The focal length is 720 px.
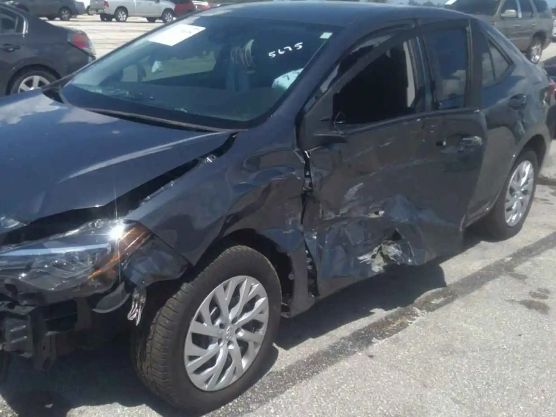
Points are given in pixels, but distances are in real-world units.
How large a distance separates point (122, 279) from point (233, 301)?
0.63 meters

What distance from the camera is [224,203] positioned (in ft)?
9.84

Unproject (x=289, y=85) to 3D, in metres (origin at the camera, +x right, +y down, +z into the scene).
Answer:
(0.06, -0.62, 3.61)

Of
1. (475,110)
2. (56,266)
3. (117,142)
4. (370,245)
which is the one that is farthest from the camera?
(475,110)

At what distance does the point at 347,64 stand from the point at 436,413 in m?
1.77

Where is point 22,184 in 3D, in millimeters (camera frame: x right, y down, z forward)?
(-1043, -98, 2883)

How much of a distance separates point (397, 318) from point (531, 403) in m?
0.96

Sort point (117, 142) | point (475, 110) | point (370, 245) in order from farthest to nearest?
point (475, 110) → point (370, 245) → point (117, 142)

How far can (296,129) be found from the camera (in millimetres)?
3431

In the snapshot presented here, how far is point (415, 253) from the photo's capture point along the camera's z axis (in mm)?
4159

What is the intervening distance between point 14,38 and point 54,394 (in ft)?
19.6

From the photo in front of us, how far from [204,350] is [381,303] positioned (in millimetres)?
1688

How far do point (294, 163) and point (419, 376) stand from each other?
1.26 m

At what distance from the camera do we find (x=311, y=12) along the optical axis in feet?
14.0

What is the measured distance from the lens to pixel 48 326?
2.65 meters

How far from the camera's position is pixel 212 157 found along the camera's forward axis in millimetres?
3101

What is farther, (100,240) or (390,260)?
(390,260)

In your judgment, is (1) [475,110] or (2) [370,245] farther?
(1) [475,110]

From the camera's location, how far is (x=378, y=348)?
3922 millimetres

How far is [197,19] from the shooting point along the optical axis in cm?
457

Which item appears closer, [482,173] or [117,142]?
[117,142]

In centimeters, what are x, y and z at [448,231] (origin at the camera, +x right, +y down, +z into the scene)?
(104, 14, 448)

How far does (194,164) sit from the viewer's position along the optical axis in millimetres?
3046
